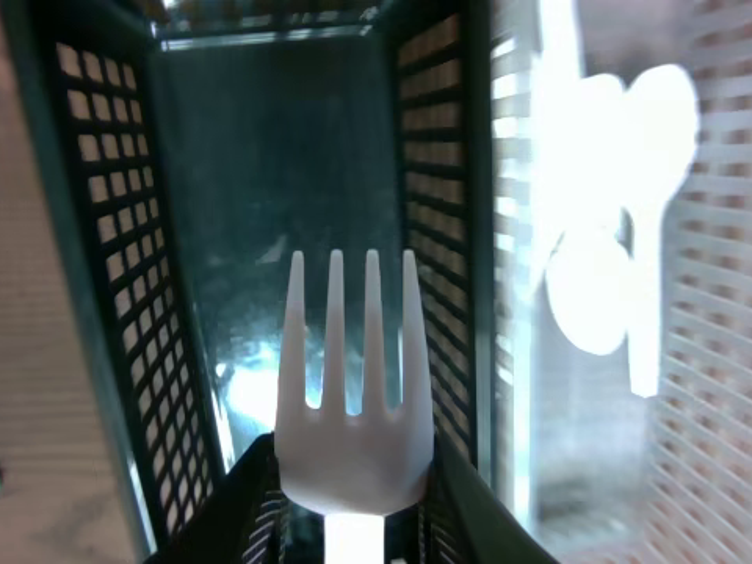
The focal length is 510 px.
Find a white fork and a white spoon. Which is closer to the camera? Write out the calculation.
White fork: pixel (354, 459), depth ≈ 8.8 cm
White spoon: pixel (661, 101), depth ≈ 22.8 cm
Compare the depths: 8.8 < 22.8
Answer: white fork
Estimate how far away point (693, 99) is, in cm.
21.7
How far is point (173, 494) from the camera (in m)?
0.195
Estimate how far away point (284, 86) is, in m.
0.214
